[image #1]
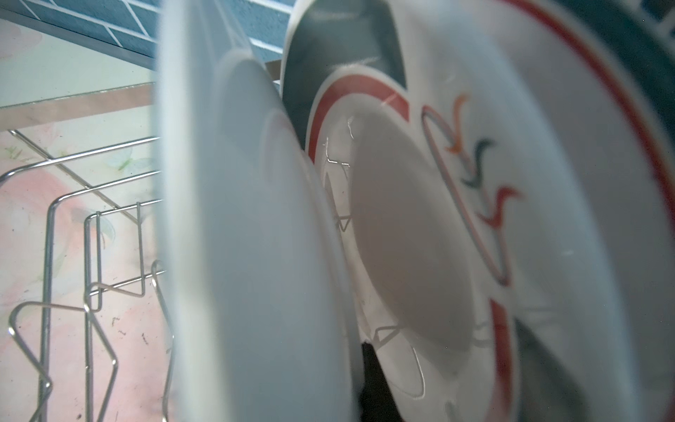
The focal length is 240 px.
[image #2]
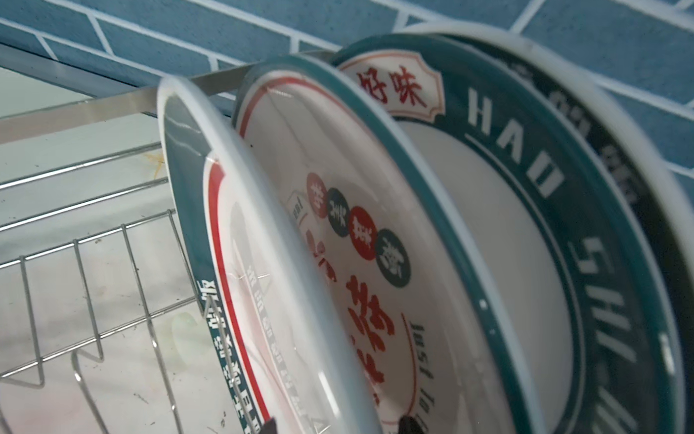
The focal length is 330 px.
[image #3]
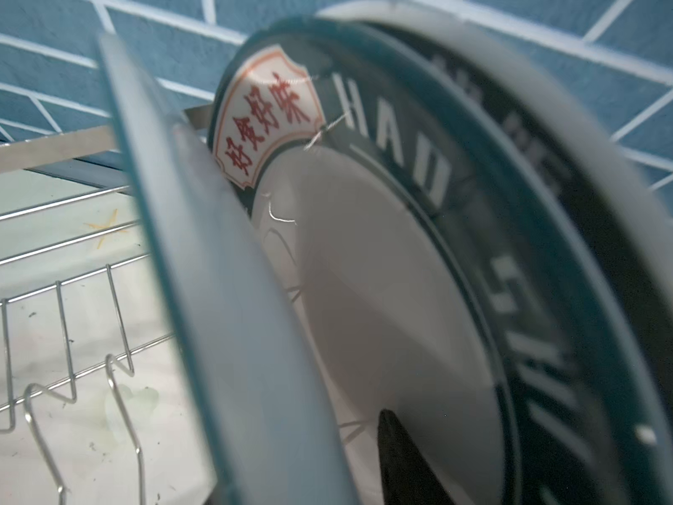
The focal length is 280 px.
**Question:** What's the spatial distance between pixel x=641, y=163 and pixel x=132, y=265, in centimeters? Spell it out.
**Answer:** Thirty-eight centimetres.

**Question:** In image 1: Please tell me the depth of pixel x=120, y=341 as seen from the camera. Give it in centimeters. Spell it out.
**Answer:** Twenty centimetres.

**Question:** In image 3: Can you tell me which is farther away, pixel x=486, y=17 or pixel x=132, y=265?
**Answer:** Pixel x=132, y=265.

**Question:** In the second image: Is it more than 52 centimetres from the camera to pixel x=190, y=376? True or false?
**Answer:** False.

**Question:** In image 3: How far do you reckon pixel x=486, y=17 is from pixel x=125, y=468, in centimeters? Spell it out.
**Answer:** Thirty-one centimetres.

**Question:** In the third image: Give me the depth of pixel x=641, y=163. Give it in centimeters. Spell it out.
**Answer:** Twenty-one centimetres.

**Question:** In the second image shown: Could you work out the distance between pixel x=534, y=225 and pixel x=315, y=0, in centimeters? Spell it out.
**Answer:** Nineteen centimetres.

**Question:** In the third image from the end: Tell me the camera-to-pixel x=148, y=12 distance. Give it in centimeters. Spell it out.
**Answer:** Twenty-seven centimetres.

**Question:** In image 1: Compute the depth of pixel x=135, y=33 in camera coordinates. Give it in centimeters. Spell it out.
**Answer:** Thirty centimetres.

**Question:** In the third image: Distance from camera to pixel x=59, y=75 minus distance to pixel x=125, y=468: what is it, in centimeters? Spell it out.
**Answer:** Three centimetres.

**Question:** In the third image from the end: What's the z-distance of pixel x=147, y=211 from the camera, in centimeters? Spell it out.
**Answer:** Twenty-three centimetres.

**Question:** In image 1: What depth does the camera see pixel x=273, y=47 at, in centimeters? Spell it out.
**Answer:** Twenty-five centimetres.

